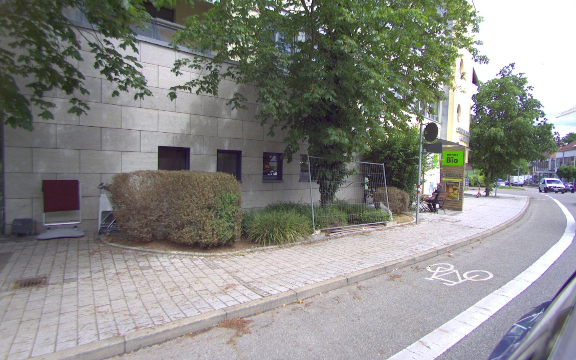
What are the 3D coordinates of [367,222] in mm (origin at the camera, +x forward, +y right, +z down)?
(8586, 2416, 1280)

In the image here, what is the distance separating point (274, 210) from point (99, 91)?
194 inches

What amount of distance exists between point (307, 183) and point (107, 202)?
20.0 ft

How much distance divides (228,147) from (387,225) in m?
5.21

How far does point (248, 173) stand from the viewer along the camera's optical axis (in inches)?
352

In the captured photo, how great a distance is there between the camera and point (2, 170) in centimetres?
596

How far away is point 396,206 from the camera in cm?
1097

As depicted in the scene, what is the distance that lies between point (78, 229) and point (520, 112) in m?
29.3

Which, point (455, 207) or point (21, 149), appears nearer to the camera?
point (21, 149)

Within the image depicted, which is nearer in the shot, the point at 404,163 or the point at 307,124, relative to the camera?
the point at 307,124

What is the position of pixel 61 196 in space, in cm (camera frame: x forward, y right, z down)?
(608, -455, 38)

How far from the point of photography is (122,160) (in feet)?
22.8

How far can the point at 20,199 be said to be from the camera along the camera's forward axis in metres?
6.03

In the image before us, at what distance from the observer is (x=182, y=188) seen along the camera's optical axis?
18.3 ft

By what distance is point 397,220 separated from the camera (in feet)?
33.1

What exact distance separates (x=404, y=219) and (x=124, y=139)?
358 inches

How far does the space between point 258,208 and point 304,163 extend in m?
1.78

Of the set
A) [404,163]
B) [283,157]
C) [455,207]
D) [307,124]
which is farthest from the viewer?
[455,207]

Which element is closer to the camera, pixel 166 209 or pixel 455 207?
pixel 166 209

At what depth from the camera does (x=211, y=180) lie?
558cm

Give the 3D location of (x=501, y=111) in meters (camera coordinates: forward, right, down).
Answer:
(23.94, 17.46, -5.02)

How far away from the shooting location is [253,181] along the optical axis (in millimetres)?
9087

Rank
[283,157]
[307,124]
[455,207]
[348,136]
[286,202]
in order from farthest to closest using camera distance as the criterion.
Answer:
1. [455,207]
2. [283,157]
3. [286,202]
4. [307,124]
5. [348,136]
